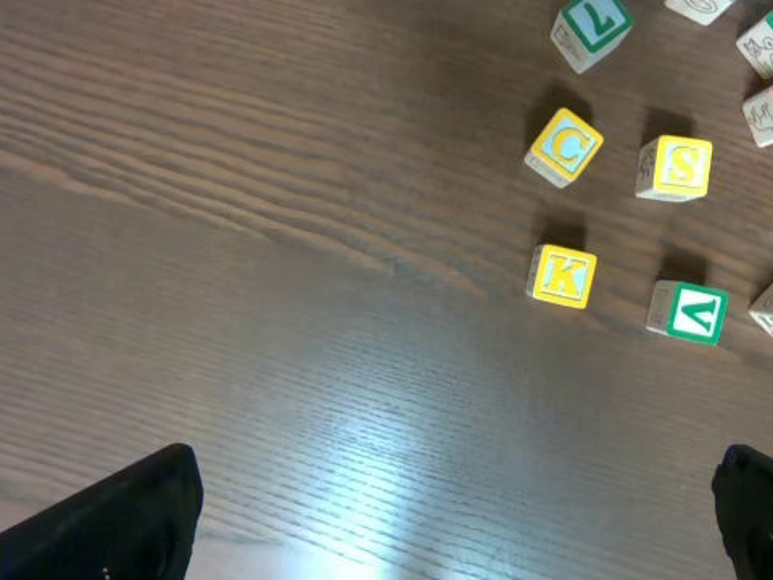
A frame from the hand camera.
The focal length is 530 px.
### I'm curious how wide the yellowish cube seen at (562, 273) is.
Around 34 millimeters

